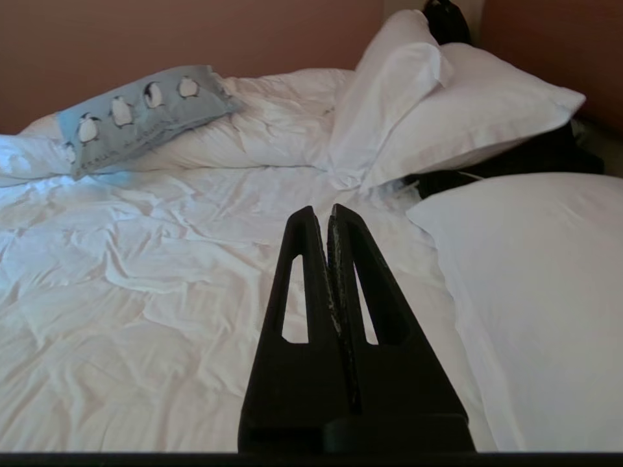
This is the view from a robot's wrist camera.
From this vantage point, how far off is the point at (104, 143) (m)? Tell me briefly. The depth of the point at (104, 143) is 1.25 metres.
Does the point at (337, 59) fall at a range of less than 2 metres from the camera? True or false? False
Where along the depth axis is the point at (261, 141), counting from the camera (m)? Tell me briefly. From the viewpoint of this photo, the point at (261, 141) is 1.30 metres away.
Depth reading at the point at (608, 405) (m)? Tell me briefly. The distance between the lens and the point at (608, 405) is 0.39 metres.
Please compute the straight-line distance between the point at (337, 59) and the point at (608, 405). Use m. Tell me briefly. Between the point at (337, 59) and the point at (608, 405), the distance is 2.42 metres.
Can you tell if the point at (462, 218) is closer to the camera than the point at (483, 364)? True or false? False
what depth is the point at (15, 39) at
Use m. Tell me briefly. The point at (15, 39) has a depth from the camera of 2.34 metres.
